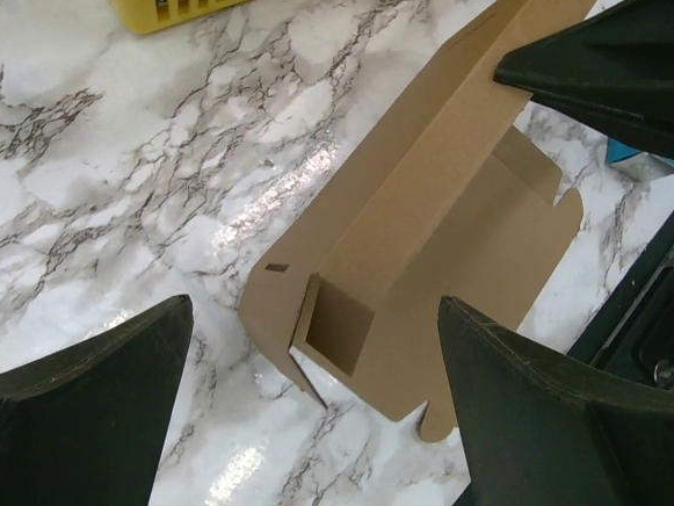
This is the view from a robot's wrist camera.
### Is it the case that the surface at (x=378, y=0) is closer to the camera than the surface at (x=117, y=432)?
Nope

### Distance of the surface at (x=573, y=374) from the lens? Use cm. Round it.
8 cm

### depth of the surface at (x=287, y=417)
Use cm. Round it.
30 cm

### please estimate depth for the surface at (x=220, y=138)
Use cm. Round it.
32 cm

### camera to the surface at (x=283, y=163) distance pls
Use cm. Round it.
33 cm

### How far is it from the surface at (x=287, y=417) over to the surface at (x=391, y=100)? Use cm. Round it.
25 cm

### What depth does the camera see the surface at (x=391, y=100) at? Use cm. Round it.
37 cm

